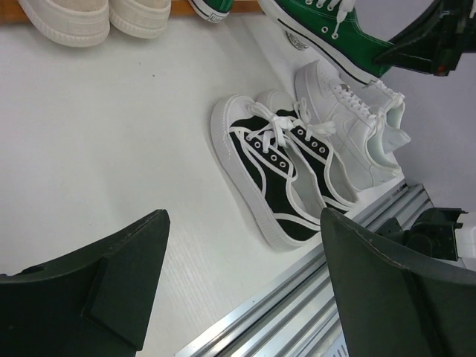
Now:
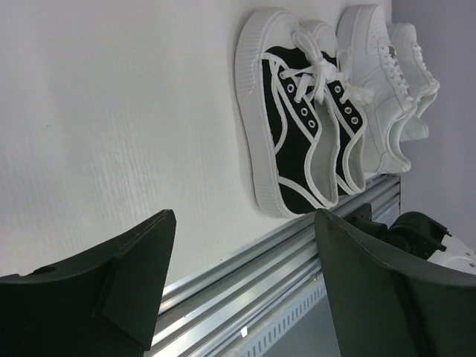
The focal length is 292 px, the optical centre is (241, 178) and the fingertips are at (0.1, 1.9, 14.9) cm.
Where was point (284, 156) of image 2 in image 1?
[271, 196]
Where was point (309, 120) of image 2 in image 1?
[279, 163]
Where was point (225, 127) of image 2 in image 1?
[220, 190]
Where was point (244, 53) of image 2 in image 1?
[216, 133]
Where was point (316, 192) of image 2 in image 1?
[306, 215]
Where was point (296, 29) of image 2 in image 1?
[248, 103]
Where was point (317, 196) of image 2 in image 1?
[308, 219]
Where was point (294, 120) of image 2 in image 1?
[268, 166]
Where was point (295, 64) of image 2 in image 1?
[256, 126]
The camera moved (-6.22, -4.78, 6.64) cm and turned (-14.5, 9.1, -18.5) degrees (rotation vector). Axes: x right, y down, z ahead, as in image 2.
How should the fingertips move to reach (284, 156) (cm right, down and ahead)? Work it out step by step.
In image 1: (271, 196)
Lens distortion: small
Without the rotation = (271, 196) rotated by (14.5, -9.1, 18.5) degrees = (230, 124)
Disparity in x = 230 − 284 = -54 px
Pixels from centre = 230 − 241 = -11 px
Depth = (focal length × move right − pixels from centre × move ahead) ÷ disparity = (292 × (-6.22) − (-11) × 6.64) ÷ (-54) = (-1816.24 − (-73.04)) ÷ (-54) = -1743.2 ÷ (-54) = 32.3 cm
Right of the camera = (x − centre x) × depth ÷ focal length = (284 − 241) × 32.3 ÷ 292 = 4.8 cm
Down from the camera = (y − centre y) × depth ÷ focal length = (156 − 178) × 32.3 ÷ 292 = -2.4 cm
From the fingertips = (right, down, depth) − fingertips = (4.8, -2.4, 32.3) − (0.1, 1.9, 14.9) = (4.7, -4.3, 17.4) cm
Is that point where the fingertips would close? no
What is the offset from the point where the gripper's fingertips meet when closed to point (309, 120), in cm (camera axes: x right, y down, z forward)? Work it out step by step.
In image 1: (279, 163)
Lens distortion: small
Without the rotation = (279, 163) rotated by (14.5, -9.1, 18.5) degrees = (249, 94)
Disparity in x = 249 − 309 = -60 px
Pixels from centre = 249 − 241 = 8 px
Depth = (focal length × move right − pixels from centre × move ahead) ÷ disparity = (292 × (-6.22) − 8 × 6.64) ÷ (-60) = (-1816.24 − 53.12) ÷ (-60) = -1869.36 ÷ (-60) = 31.2 cm
Right of the camera = (x − centre x) × depth ÷ focal length = (309 − 241) × 31.2 ÷ 292 = 7.3 cm
Down from the camera = (y − centre y) × depth ÷ focal length = (120 − 178) × 31.2 ÷ 292 = -6.2 cm
From the fingertips = (right, down, depth) − fingertips = (7.3, -6.2, 31.2) − (0.1, 1.9, 14.9) = (7.2, -8.1, 16.3) cm
Is that point where the fingertips would close? no
